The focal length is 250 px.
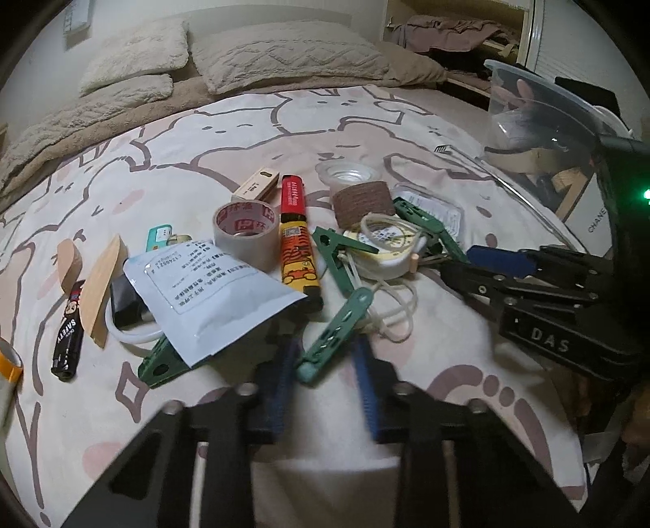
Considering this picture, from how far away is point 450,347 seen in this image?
127 mm

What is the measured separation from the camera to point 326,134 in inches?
13.09

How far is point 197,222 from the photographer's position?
190 millimetres

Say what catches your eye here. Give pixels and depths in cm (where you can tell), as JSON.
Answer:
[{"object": "green clip", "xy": [335, 333], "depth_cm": 11.7}, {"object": "clear container", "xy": [540, 110]}]

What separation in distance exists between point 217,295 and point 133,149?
428 mm

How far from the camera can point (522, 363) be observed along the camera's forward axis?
0.12 metres

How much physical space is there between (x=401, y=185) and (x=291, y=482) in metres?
0.26

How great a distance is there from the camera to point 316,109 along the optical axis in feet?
1.39

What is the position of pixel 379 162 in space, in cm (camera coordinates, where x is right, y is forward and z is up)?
(7.0, 27.7, 14.3)

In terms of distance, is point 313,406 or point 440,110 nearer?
point 313,406

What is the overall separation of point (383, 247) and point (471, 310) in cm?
7.3

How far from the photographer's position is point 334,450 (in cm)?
9.2

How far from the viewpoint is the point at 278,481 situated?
0.08 metres

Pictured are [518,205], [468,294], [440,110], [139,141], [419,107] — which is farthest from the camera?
[440,110]

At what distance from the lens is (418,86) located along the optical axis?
0.77m

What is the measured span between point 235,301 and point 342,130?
35.4cm

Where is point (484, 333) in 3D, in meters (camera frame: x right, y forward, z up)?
(0.103, 0.132, -0.035)

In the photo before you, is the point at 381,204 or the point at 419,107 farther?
the point at 419,107
